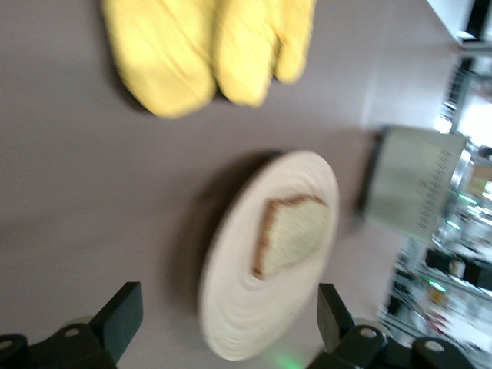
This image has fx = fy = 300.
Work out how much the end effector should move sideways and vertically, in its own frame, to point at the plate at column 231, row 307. 1 cm to the left, 11 cm down
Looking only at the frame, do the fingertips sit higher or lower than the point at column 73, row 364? Higher
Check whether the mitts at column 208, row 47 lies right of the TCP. Nope
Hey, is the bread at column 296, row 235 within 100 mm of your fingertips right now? Nope
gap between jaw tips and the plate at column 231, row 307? About 24 cm
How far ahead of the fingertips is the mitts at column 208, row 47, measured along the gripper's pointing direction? About 10 cm
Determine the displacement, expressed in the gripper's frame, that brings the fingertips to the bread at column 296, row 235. 8 cm to the right, 4 cm down, 29 cm forward
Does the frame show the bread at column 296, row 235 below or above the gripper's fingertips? Above
